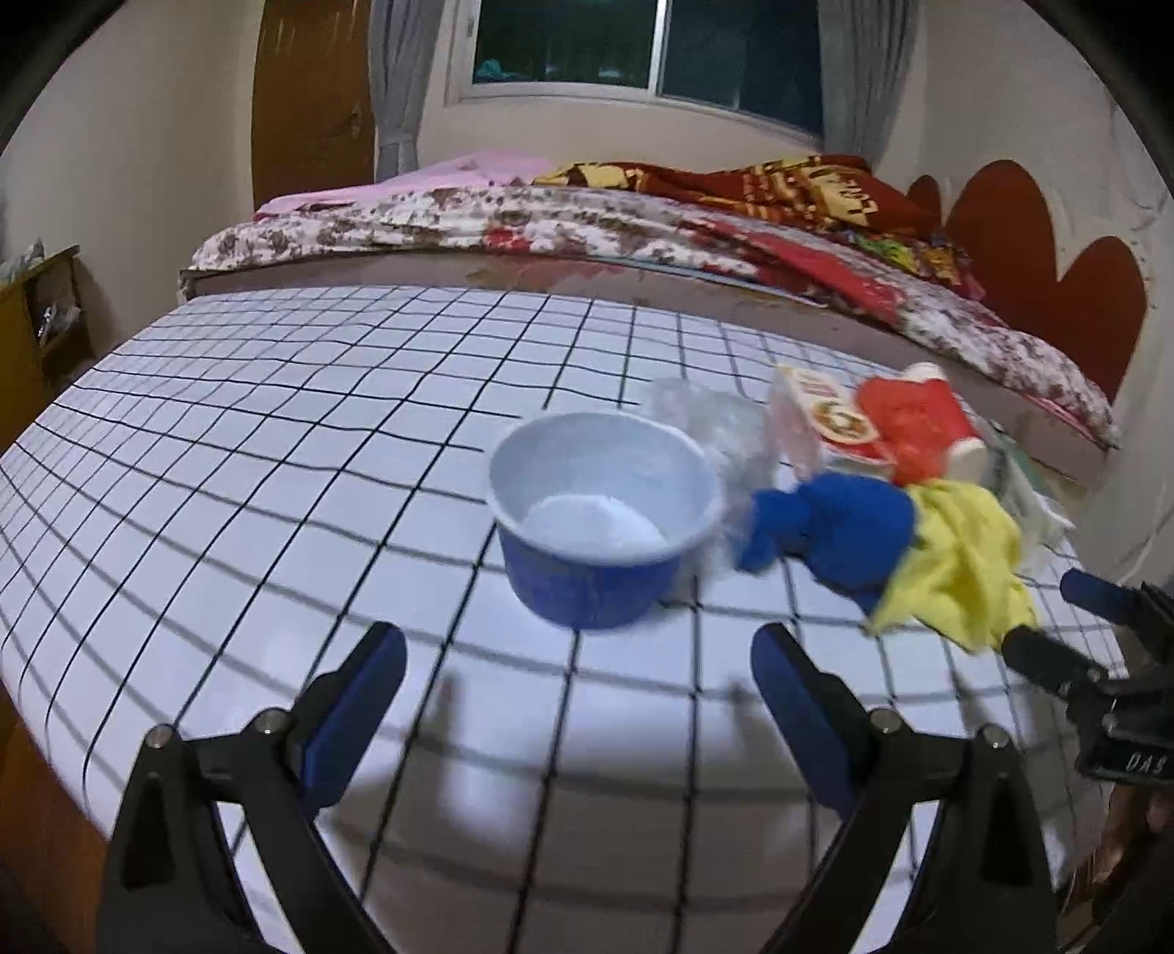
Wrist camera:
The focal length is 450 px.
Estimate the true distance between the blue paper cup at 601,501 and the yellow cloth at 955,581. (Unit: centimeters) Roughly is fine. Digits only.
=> 18
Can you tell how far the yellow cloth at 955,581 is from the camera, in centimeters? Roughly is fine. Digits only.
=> 15
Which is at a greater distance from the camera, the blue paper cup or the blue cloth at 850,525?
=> blue paper cup
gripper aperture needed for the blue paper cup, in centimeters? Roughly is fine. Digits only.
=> 7
